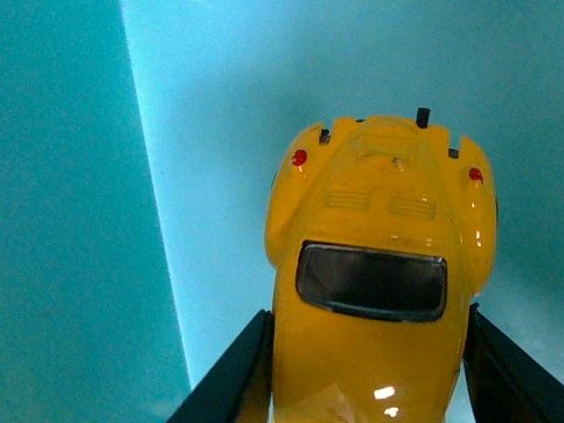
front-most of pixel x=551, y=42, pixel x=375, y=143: Pixel x=375, y=143.
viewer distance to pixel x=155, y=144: 17.8 centimeters.
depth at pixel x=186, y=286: 17.6 centimeters.
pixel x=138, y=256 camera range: 16.9 centimeters.
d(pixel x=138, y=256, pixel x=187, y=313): 2.8 centimeters.
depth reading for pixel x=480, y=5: 12.8 centimeters.
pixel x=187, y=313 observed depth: 17.7 centimeters.
